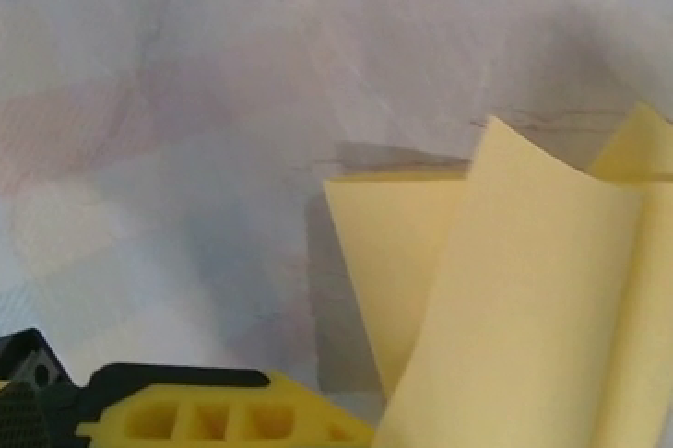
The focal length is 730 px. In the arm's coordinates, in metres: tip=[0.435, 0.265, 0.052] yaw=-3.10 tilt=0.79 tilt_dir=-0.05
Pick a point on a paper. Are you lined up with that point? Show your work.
Paper: at (563, 282)
Going straight down, the gripper lands at: (503, 332)
Offset right in the picture ~ 0.009 m
Offset up in the picture ~ 0.012 m
Picture right, in the arm's axes = (cos(yaw), sin(yaw)) = (cos(-3.10), sin(-3.10)) = (-0.999, -0.042)
Picture up, in the arm's axes = (-sin(yaw), cos(yaw)) = (0.042, -0.999)
Move = offset right * picture right + offset up * picture up = 0.009 * (-0.999, -0.042) + 0.012 * (0.042, -0.999) = (-0.008, -0.012) m
New position = tip + move = (0.435, 0.265) + (-0.008, -0.012) = (0.427, 0.253) m
Distance to move = sqrt((-0.008)**2 + (-0.012)**2) = 0.014 m
Lined up (within 0.02 m)? 0.014 < 0.02, so yes
